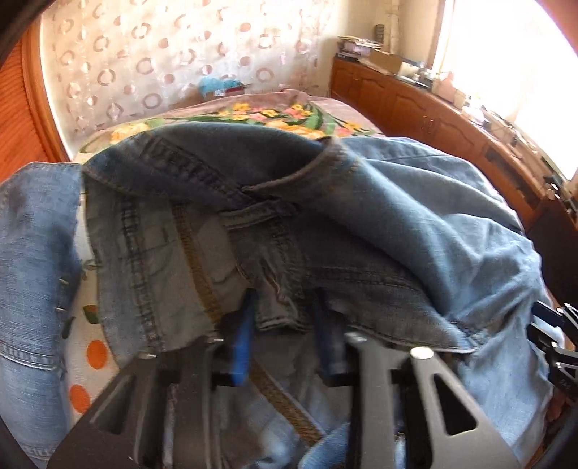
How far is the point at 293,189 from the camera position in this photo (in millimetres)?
96

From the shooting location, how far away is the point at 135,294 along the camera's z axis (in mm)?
106

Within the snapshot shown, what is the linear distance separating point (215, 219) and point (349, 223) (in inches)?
2.97

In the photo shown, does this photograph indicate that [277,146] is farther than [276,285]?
No

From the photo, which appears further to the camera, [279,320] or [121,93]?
[121,93]

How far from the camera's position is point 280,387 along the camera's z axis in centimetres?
9.3

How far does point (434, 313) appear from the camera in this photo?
9.0 centimetres

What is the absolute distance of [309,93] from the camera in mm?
1629

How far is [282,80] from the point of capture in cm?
146.0

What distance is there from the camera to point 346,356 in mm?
70

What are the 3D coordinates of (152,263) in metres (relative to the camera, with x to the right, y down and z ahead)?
(-0.078, 0.013, 0.115)

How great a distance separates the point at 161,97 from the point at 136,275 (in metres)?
1.770

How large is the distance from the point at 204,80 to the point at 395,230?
1810 millimetres

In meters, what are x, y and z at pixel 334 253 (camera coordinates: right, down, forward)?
(0.026, 0.005, 0.112)

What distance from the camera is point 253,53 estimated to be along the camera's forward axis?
48.03 inches

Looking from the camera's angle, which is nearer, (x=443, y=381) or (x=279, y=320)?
(x=443, y=381)

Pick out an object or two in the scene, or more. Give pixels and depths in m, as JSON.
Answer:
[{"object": "pants", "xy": [325, 231], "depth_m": 0.115}, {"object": "bed", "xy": [253, 112], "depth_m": 0.852}]

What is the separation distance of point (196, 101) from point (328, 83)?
3.789ft
